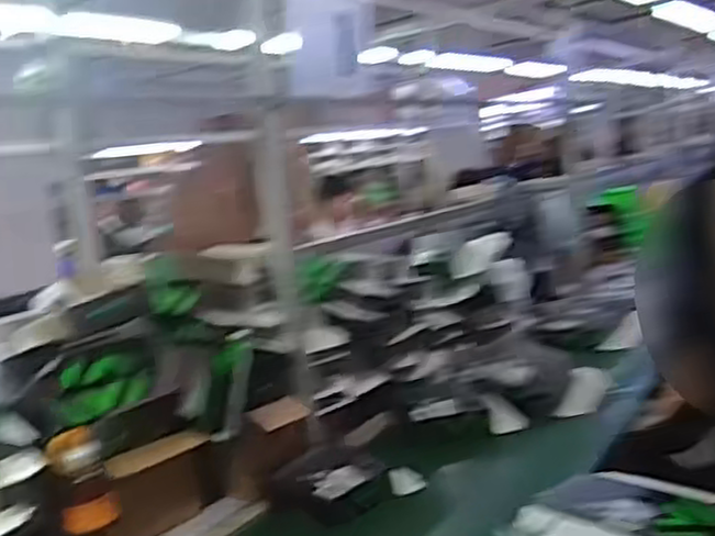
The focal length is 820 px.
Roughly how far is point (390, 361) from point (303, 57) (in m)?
0.852

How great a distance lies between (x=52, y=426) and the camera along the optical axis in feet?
3.934

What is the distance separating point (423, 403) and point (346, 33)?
32.33 inches

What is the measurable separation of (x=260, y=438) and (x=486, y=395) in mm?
719

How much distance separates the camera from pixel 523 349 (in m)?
2.189

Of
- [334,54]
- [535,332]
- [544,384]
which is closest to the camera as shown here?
[334,54]

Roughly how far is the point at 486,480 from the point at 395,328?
640 mm

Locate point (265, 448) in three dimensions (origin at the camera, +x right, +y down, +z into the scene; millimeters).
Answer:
(-166, 326, 1452)

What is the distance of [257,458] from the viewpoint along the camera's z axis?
4.893 feet

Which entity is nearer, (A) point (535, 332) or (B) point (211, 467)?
(B) point (211, 467)

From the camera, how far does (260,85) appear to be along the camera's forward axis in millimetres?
1602

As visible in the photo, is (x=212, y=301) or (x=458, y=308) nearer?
(x=212, y=301)

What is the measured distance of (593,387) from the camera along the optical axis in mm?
2004

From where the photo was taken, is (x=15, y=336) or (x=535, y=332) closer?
(x=15, y=336)

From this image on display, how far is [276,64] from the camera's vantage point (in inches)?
62.80

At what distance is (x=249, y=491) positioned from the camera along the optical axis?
153.3 cm

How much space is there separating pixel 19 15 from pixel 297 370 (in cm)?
117.2

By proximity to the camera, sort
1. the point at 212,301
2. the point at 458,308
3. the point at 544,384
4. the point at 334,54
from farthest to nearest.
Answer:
the point at 458,308, the point at 544,384, the point at 334,54, the point at 212,301

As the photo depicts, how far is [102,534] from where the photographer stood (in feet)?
3.980

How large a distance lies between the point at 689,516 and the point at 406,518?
0.435 m

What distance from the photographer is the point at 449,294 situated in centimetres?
243.3

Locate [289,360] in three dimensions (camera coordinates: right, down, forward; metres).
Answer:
(-0.138, 0.188, 1.640)

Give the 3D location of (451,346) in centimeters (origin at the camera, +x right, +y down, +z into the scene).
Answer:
(27.5, 23.6, 249.4)
